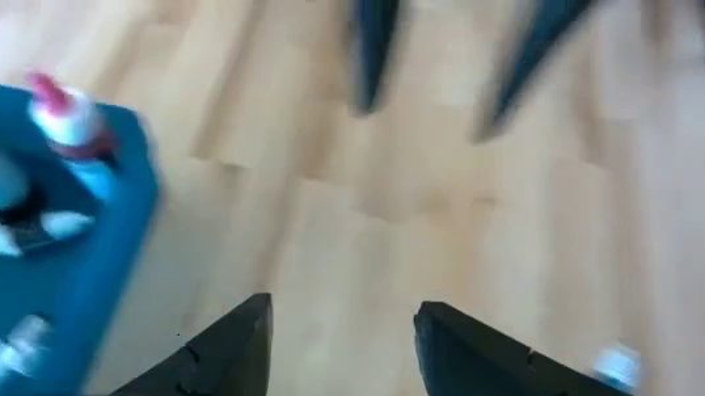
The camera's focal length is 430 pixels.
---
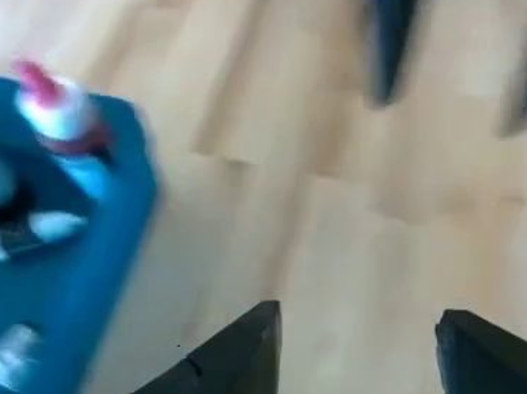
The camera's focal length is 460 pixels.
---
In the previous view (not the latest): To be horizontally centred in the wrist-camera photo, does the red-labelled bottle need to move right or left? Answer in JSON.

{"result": "right"}

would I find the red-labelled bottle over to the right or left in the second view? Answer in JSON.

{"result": "left"}

